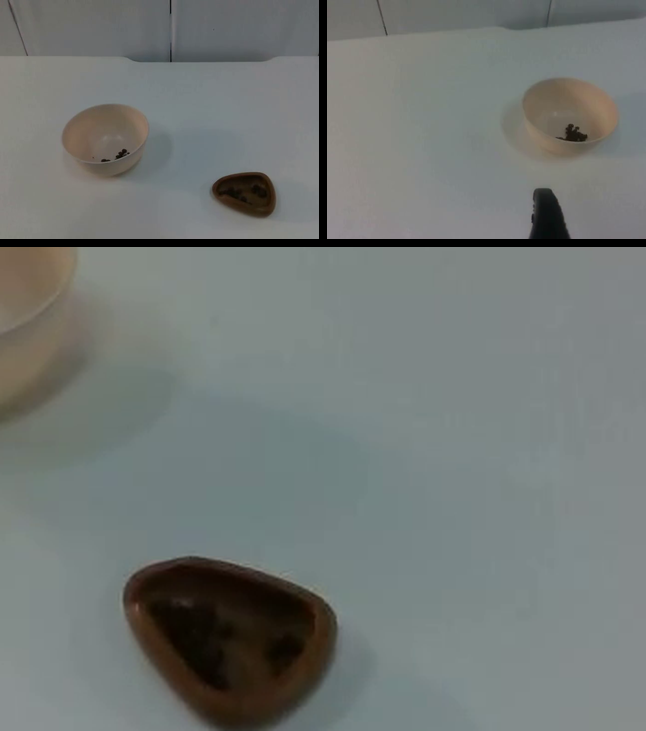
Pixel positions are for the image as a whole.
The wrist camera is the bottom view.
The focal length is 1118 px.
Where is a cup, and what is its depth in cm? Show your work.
Pixel: (229, 639)
Opposite edges: (126, 611), (322, 677)
Size in pixels = sqrt((322 - 126)^2 + (677 - 611)^2) = 207 px
Physical size: about 8.7 cm
Depth = focal length * physical size / size in pixels = 1118 * 8.7 / 207 = 47.0 cm
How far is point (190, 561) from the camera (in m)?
0.49
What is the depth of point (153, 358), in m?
0.62
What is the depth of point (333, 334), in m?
0.63
